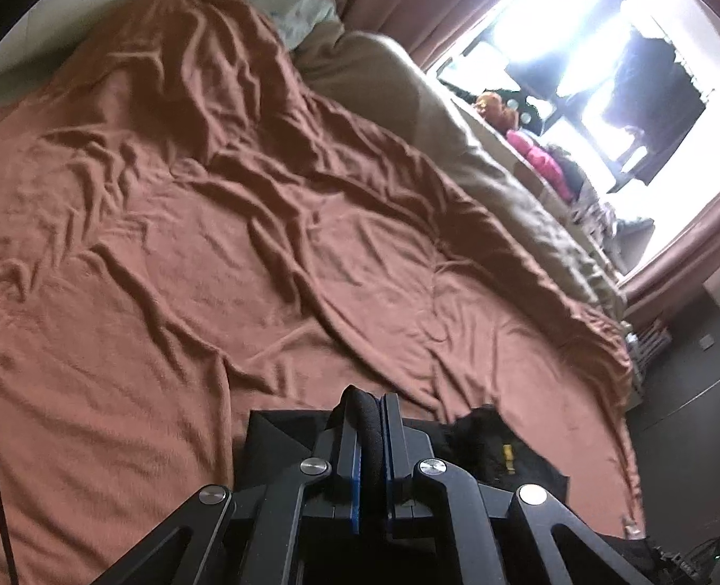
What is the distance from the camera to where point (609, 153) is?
1.556 metres

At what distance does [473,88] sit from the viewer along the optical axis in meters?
1.517

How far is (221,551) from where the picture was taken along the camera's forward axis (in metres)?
0.050

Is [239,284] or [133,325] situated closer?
[133,325]

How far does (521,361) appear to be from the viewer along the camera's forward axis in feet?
1.765

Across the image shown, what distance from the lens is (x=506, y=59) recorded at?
148.7 cm

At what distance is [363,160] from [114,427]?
57.3 cm

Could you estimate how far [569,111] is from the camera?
152.0cm

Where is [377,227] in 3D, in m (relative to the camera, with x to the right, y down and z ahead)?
(0.028, -0.104, 0.519)

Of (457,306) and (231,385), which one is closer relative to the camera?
(231,385)

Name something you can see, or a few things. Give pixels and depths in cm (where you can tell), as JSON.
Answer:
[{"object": "black garment", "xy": [510, 453]}, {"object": "rust-brown cover", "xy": [181, 225], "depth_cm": 30.7}, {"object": "beige duvet", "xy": [499, 173], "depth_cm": 88.4}]

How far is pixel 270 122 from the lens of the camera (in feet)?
1.563

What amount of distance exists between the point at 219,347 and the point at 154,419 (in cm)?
8.4

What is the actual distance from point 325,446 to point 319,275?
300 mm

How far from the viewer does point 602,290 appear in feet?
2.965

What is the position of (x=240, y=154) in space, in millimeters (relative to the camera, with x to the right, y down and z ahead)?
(-169, -197, 412)

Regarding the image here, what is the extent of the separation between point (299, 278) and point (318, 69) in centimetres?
64.1

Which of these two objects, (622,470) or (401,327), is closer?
(401,327)
